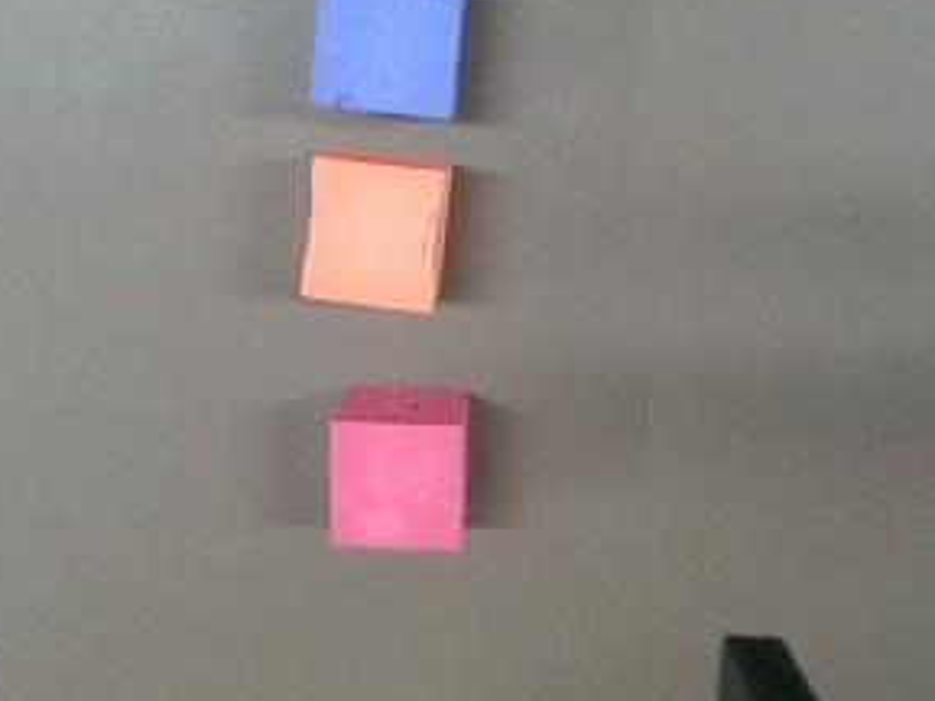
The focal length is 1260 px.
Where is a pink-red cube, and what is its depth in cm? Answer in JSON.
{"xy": [394, 472], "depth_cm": 56.5}
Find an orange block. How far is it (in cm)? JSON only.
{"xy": [378, 235], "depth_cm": 54.9}
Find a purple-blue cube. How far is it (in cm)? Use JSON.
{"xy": [391, 43], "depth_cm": 54.1}
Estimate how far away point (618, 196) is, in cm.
60.1
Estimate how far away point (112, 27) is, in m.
0.604
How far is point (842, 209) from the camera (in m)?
0.595
